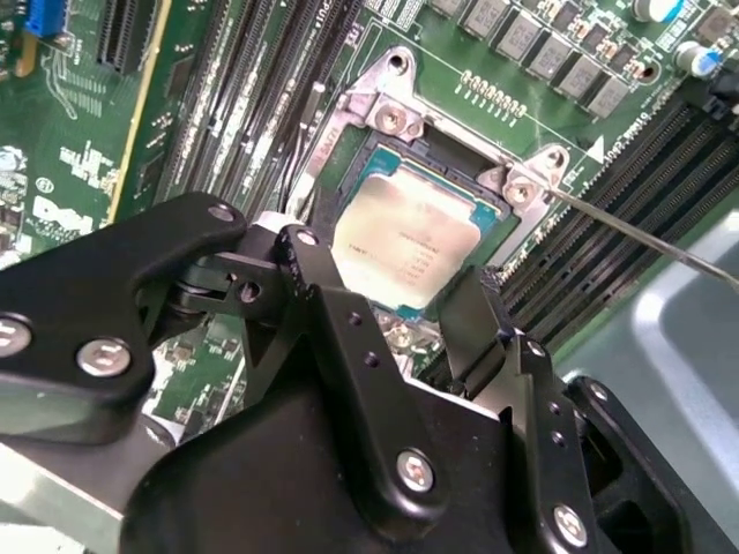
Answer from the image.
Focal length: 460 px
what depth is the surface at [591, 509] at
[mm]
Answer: 73 mm
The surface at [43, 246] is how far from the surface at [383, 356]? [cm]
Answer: 14.6 cm
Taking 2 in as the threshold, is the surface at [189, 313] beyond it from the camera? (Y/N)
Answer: Y
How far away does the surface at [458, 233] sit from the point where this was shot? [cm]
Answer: 14.7 cm
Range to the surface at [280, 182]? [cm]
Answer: 14.4 cm
